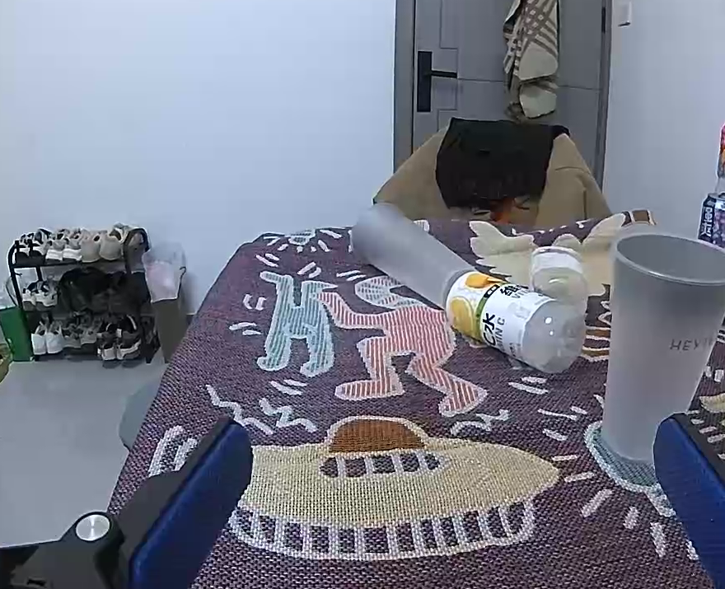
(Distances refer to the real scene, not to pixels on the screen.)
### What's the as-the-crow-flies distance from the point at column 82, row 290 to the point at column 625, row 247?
about 80.3 in

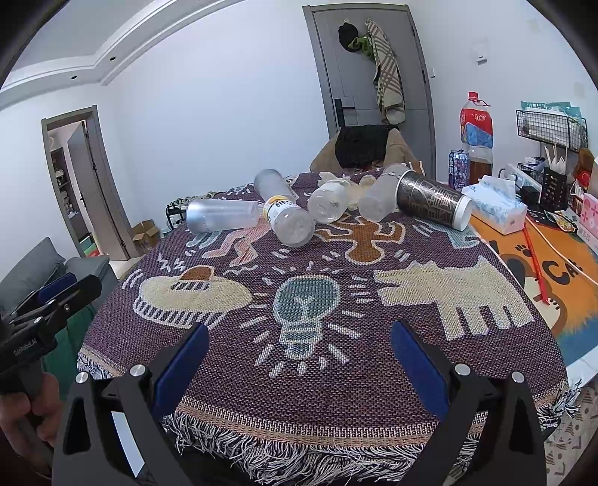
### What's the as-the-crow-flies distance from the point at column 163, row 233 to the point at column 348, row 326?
about 109.7 in

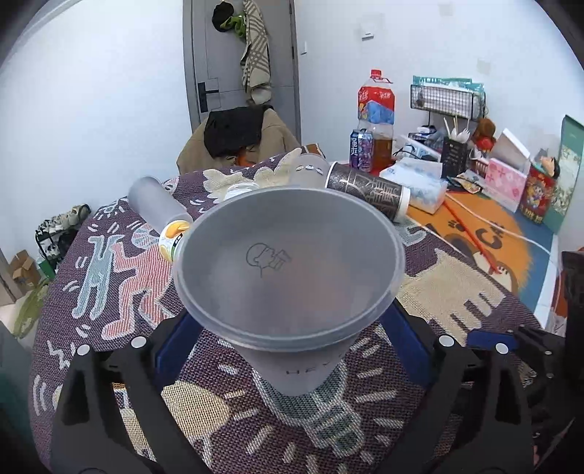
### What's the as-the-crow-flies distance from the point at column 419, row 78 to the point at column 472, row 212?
about 23.7 in

